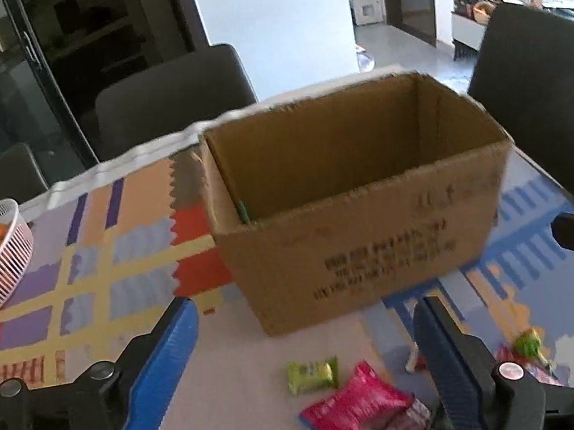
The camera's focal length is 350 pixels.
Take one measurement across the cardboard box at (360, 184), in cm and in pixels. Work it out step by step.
Real span ≈ 19.4 cm
Edge pixels: (331, 92), (394, 291)
Span in pixels = √((394 − 331)² + (291 − 92)²) = 209 px
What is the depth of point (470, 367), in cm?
7.3
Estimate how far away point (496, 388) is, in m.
0.066
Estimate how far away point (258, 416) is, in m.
0.259
